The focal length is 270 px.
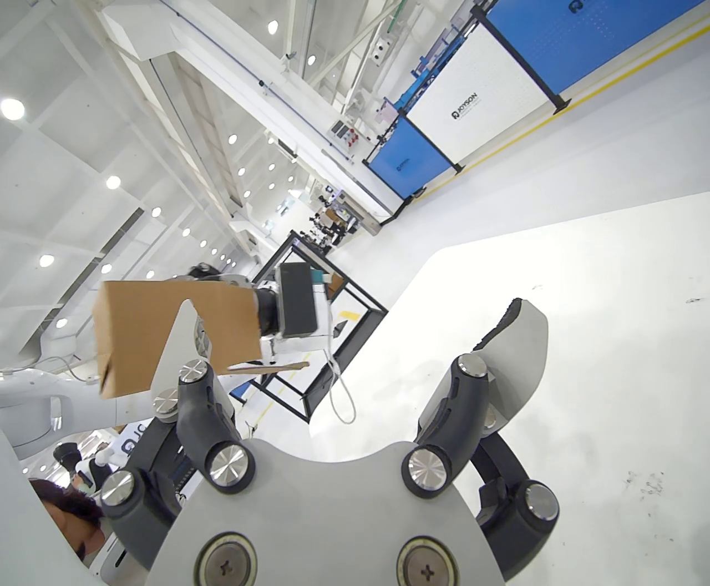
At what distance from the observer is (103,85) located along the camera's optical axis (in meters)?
2.618

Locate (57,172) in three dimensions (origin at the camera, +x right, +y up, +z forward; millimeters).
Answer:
(-3082, 1226, 2723)

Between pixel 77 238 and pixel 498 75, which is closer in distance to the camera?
pixel 498 75

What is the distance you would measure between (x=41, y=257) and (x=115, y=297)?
4549 millimetres

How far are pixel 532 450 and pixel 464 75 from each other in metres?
3.452

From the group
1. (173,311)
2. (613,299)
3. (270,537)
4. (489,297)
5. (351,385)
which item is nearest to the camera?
(270,537)

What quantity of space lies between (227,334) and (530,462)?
307 mm

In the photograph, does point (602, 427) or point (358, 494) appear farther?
point (602, 427)

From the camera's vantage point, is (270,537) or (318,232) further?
(318,232)

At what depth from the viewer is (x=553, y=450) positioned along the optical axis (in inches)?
8.97

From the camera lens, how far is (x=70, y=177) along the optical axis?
9.447 ft

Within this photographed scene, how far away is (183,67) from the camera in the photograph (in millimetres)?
3128

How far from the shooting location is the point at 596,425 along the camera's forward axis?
0.695ft

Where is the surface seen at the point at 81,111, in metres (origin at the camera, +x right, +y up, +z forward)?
(-2.705, 1.827, 2.592)

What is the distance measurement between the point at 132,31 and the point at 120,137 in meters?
1.377

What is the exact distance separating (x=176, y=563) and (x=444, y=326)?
508 mm

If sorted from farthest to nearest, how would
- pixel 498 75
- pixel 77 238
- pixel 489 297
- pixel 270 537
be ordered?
pixel 77 238
pixel 498 75
pixel 489 297
pixel 270 537

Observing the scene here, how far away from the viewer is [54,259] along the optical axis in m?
3.250

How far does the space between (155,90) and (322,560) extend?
4.157 meters

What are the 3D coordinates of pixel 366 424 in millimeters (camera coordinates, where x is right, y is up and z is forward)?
(48, -260, 492)

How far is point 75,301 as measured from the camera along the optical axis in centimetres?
393.8

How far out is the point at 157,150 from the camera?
3713mm

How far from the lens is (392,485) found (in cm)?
5.5
